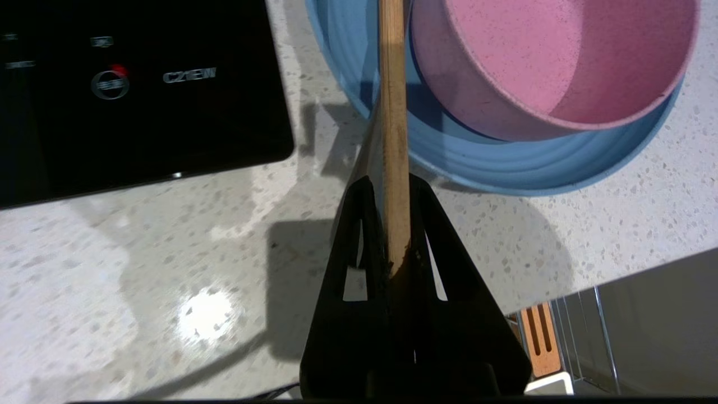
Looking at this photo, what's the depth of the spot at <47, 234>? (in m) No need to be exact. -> 0.15 m.
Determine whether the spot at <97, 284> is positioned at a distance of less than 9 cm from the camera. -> No.
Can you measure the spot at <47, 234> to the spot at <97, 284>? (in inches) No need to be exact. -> 1 in.
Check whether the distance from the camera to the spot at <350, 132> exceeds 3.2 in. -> Yes.
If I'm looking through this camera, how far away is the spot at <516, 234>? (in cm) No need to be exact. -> 19 cm.
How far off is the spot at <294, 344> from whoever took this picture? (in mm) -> 168 mm.
